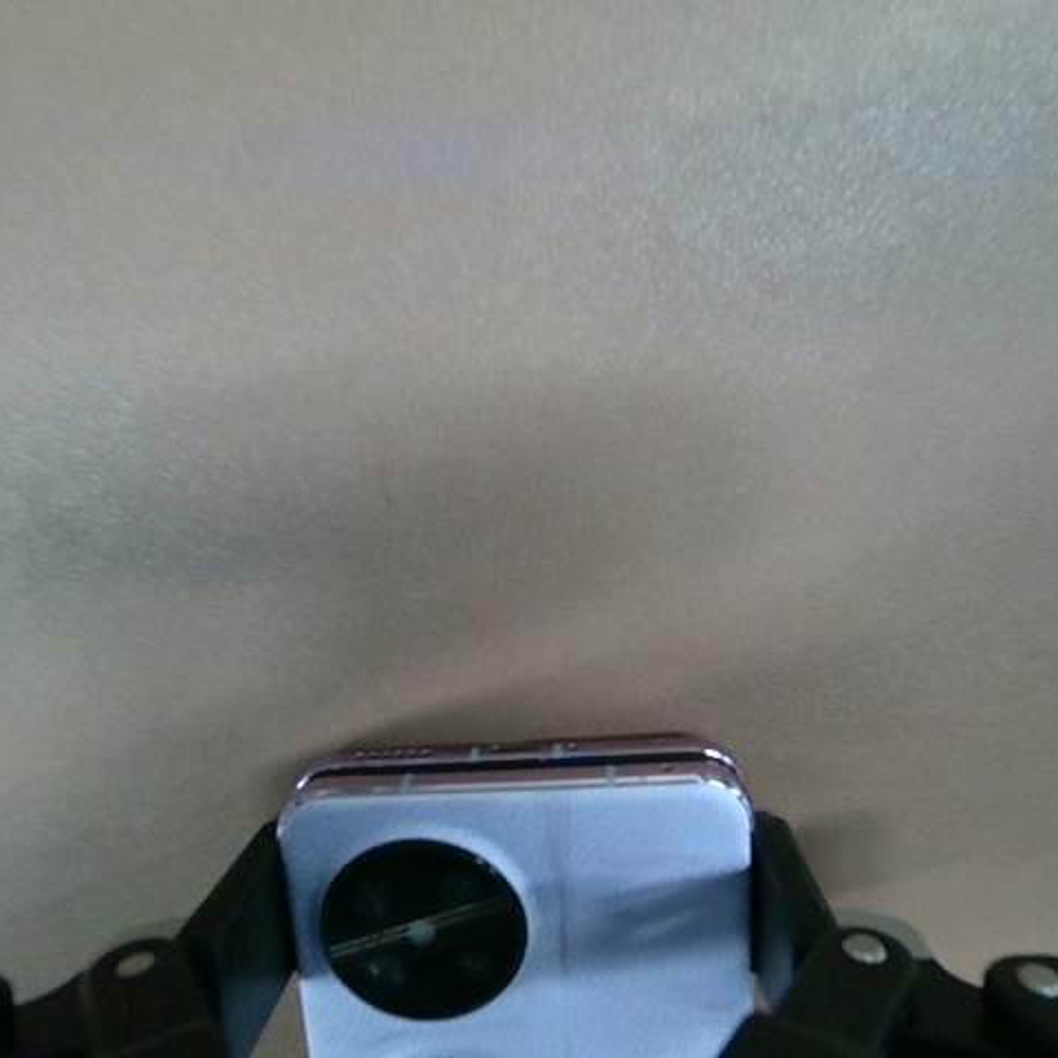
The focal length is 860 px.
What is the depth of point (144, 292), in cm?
12.9
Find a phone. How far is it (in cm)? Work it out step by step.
Position in the image: (512, 898)
Edge pixels: (290, 900), (751, 895)
Size in the image = sqrt((751 - 290)**2 + (900 - 895)**2) = 461 px
Actual size ~ 7.2 cm
Distance from the camera = focal length * actual size / size in the image = 860 * 7.2 / 461 = 13.4 cm
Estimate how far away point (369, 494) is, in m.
0.14
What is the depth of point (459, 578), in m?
0.14
